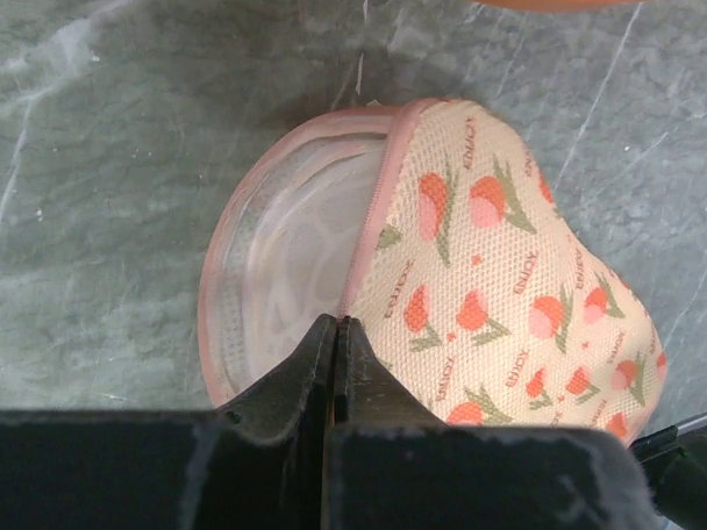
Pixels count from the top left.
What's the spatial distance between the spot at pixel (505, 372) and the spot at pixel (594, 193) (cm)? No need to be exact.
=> Around 15 cm
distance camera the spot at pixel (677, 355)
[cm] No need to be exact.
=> Around 44 cm
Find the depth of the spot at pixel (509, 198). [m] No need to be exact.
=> Around 0.22 m
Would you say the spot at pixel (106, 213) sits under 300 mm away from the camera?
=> Yes
